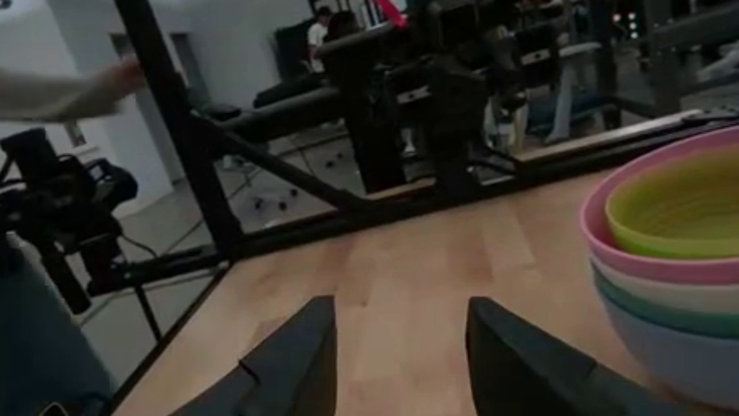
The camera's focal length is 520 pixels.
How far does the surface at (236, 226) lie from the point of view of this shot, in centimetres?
79.2 centimetres
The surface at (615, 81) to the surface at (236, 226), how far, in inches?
75.2 inches
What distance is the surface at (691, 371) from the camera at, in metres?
0.290 metres
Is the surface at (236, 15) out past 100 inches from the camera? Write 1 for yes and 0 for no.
1
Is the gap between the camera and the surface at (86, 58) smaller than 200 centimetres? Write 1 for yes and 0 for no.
0
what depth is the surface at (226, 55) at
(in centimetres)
508.9 centimetres
